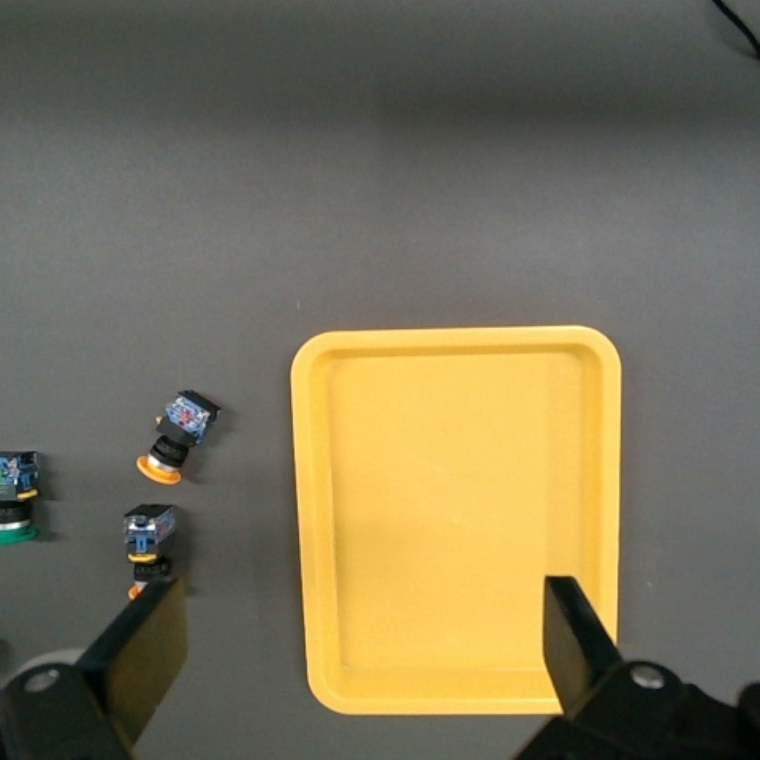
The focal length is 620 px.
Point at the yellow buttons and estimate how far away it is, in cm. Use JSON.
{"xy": [149, 539], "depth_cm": 52.5}
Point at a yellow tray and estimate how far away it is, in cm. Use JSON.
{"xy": [458, 515], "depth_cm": 54.0}
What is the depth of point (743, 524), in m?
0.530
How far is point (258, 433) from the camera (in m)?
0.543
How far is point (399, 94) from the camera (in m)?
0.502
